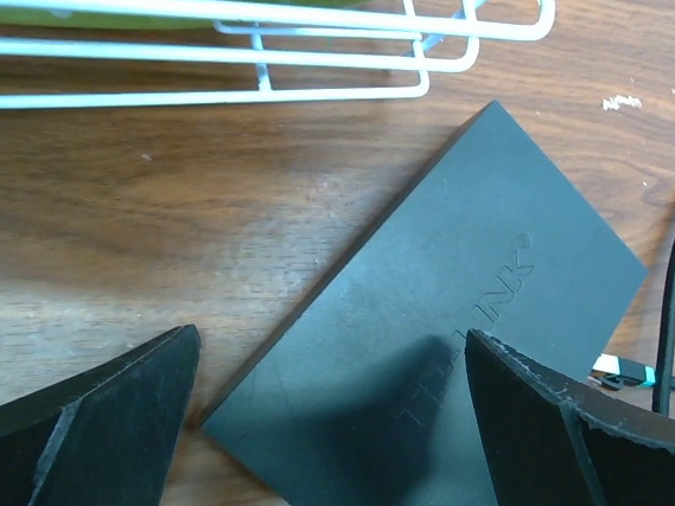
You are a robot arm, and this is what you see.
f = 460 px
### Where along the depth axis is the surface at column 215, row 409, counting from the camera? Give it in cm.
Roughly 13.5 cm.

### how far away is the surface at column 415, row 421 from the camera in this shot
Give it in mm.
Roughly 149 mm.

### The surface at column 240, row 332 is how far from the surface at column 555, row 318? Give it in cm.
Roughly 11.7 cm.

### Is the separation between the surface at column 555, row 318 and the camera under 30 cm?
Yep.

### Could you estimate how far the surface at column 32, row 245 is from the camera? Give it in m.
Roughly 0.149 m.

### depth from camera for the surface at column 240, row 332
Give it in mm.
Roughly 162 mm.

